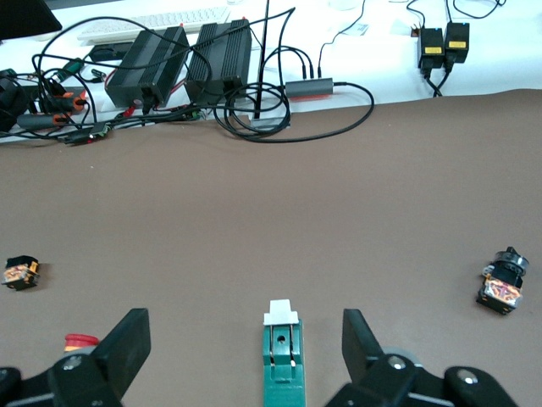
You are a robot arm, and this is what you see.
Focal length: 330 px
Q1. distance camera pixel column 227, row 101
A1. About 64.5 centimeters.

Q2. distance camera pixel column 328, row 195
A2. About 51.2 centimeters.

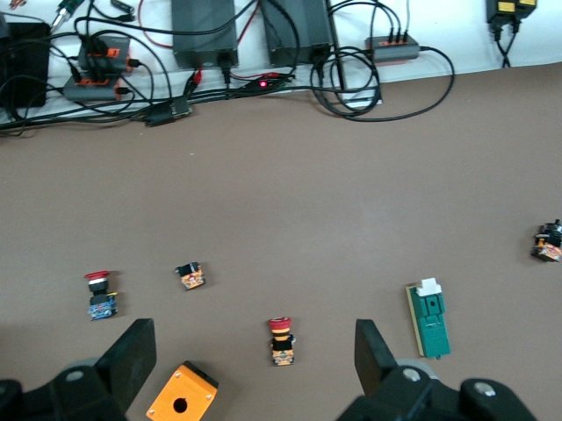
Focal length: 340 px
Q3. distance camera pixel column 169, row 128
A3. About 64.5 centimeters.

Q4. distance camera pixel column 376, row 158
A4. About 65.5 centimeters.

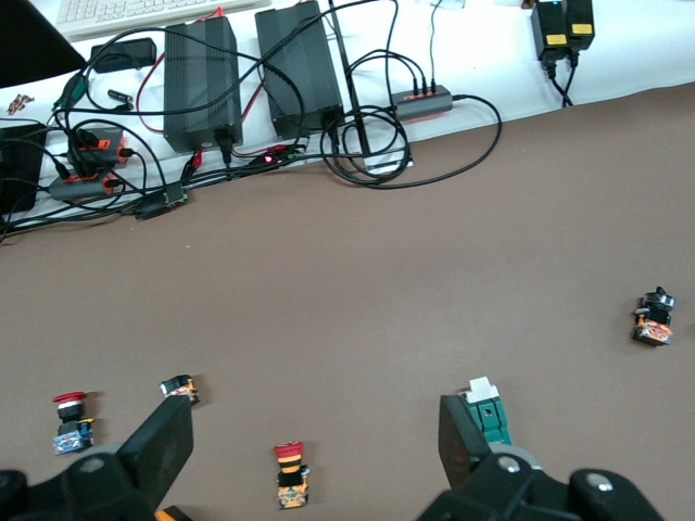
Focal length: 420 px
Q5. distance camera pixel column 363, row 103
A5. About 73.5 centimeters.

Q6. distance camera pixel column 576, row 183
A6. About 65.3 centimeters.

